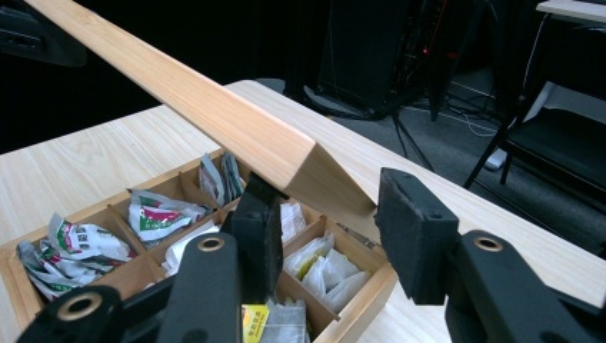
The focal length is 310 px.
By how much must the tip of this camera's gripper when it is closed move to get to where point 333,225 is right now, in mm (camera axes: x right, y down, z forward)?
(20, 43, 172)

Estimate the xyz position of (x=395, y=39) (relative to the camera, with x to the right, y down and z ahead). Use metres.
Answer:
(0.458, -0.652, 1.531)

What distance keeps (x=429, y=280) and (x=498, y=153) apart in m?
1.83

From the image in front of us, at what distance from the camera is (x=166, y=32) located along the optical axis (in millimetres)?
1168

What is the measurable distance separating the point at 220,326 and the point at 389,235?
5.8 cm

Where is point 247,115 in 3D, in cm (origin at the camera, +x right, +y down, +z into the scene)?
(-1.3, -1.3, 7.4)

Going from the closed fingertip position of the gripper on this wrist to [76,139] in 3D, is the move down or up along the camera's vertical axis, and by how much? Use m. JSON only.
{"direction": "up", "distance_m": 0.055}

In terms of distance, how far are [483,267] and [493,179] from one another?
167.9 cm

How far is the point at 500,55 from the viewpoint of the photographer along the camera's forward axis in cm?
180.0

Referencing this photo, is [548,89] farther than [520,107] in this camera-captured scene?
Yes

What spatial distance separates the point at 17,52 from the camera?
0.18m

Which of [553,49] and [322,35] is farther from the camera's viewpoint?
[322,35]

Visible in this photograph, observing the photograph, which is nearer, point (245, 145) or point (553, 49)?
point (245, 145)

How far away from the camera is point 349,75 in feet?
5.79

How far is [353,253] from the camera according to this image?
0.28 m

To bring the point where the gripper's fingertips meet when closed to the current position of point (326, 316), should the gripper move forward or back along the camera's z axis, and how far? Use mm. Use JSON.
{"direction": "forward", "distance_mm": 109}

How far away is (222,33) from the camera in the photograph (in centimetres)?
137.3

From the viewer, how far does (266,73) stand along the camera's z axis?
1.72 metres

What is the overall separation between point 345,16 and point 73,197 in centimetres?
157.7

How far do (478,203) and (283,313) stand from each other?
333 millimetres

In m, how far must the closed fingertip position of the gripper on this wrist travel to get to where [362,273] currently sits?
0.17

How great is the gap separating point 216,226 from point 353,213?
0.21 meters

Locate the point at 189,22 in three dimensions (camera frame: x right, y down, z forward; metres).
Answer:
(-0.448, -0.590, 1.224)

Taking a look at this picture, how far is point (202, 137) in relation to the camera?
49.9 cm

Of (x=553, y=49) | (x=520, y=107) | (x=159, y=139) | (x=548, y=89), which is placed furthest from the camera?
(x=548, y=89)

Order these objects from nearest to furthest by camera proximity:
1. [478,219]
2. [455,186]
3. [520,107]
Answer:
[478,219] → [455,186] → [520,107]

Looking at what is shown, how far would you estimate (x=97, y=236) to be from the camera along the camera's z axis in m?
0.26
